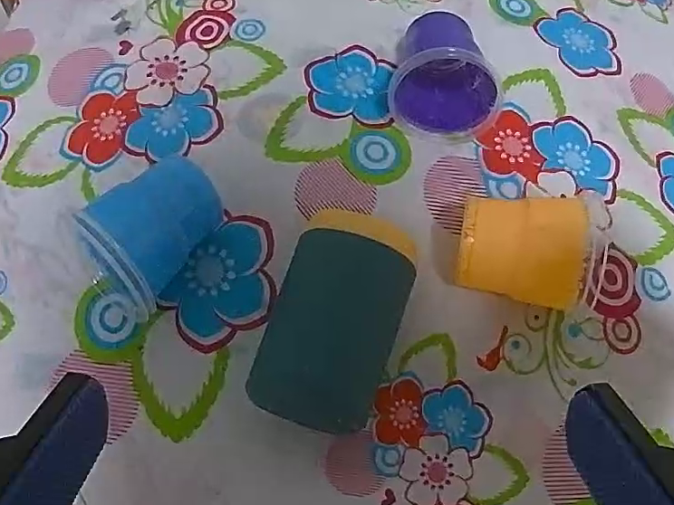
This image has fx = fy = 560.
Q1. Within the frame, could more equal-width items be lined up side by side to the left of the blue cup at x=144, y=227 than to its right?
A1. no

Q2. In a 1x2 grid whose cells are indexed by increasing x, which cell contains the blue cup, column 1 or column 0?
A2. column 0

